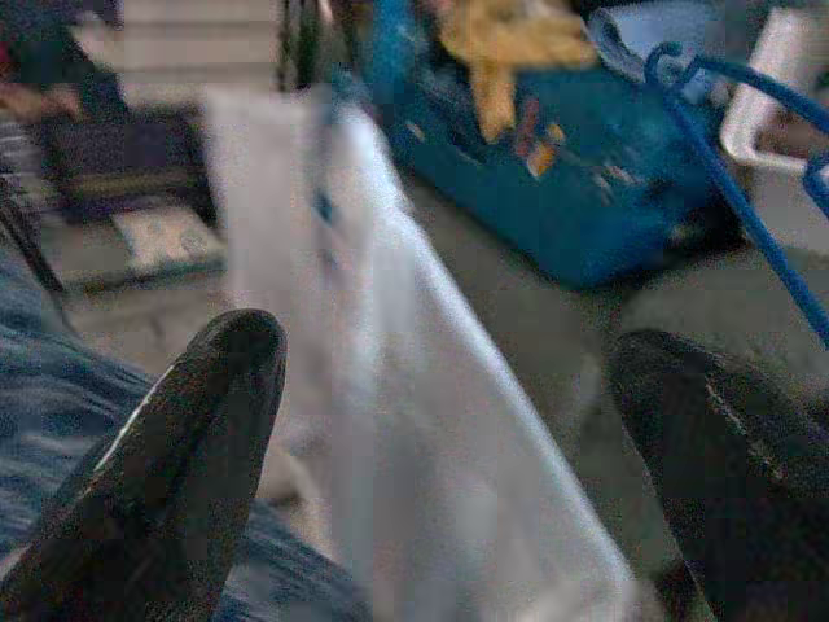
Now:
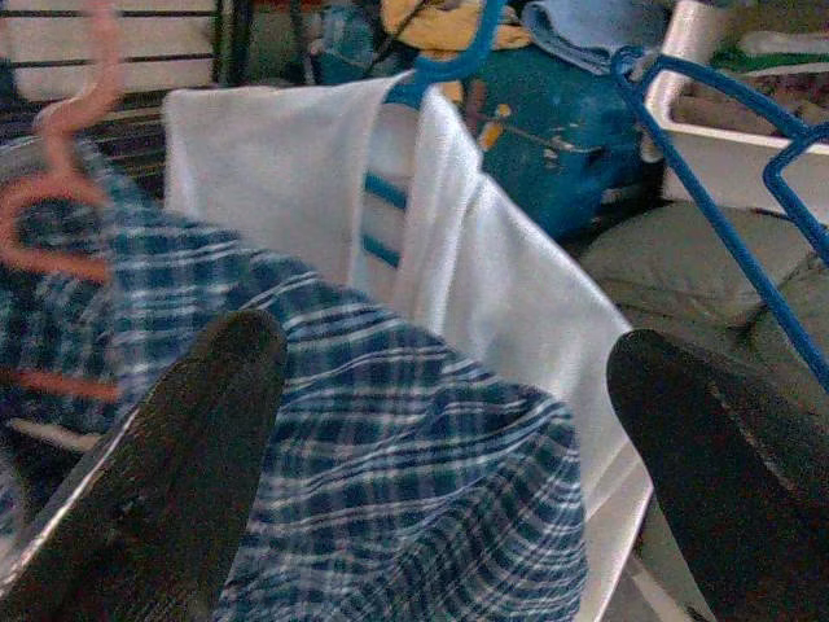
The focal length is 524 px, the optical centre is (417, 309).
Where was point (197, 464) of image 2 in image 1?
on the gripper
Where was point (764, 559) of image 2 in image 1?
on the gripper
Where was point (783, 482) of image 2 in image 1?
on the gripper
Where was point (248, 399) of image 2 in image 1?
on the gripper
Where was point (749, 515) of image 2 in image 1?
on the gripper
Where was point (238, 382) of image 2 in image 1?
on the gripper
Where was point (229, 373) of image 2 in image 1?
on the gripper
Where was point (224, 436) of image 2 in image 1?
on the gripper
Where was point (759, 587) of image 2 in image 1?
on the gripper
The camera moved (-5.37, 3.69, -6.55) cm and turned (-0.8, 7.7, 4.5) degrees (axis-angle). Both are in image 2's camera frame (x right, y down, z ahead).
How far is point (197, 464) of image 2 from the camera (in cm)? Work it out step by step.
In image 1: it moves with the camera, so can't triangulate
Depth: about 6.4 cm
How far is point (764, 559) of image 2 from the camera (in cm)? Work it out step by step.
In image 1: it moves with the camera, so can't triangulate
Depth: about 6.2 cm
